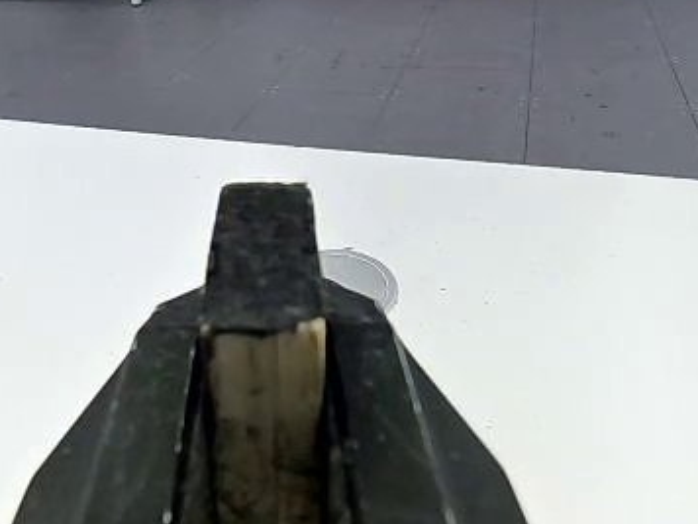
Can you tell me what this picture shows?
A dark, worn gripper reaches over a plain white surface, partly hiding a round, pale grey object, with a dark grey floor beyond.
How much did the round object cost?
Can't tell from the photo.
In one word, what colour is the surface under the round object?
White
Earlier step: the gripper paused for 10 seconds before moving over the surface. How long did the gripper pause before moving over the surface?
It paused for 10 seconds.
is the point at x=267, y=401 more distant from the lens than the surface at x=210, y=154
No
